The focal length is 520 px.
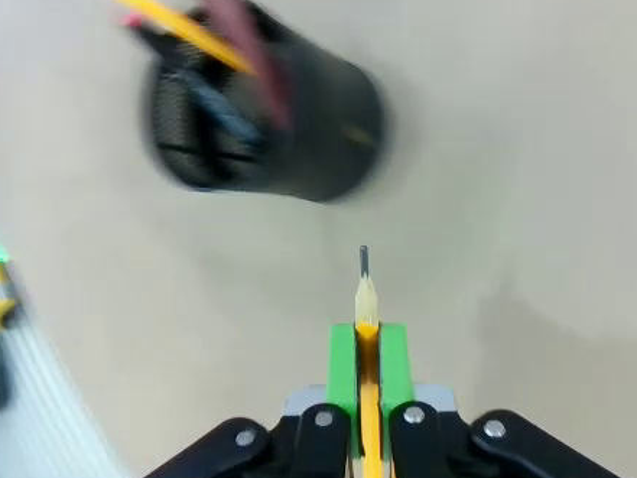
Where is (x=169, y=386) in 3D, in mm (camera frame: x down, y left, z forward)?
(107, 109, 363)

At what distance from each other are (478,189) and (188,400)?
0.797 feet

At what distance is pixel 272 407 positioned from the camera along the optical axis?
320mm

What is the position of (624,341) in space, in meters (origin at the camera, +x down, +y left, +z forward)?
(0.051, -0.146, 0.220)

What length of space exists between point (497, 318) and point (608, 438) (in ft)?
0.285

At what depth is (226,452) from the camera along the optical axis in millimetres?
99

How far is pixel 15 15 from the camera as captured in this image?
0.470 m

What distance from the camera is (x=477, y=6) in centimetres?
24.8

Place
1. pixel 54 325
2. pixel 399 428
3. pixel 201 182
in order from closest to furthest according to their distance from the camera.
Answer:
1. pixel 399 428
2. pixel 201 182
3. pixel 54 325

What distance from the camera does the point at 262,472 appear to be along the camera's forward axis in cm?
9.8

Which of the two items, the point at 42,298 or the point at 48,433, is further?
the point at 48,433

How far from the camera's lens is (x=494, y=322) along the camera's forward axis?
25.2 cm

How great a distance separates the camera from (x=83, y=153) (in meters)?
0.404

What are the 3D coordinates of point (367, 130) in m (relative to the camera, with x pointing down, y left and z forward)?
(-0.053, -0.024, 0.254)

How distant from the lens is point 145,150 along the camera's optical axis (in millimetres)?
366

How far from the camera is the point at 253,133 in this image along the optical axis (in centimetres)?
24.2

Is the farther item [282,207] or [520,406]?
[282,207]

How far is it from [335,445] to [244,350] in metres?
0.237

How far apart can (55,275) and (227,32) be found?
0.329m

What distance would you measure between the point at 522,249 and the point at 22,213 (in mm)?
442

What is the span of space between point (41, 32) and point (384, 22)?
363mm

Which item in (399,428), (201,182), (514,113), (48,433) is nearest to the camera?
(399,428)
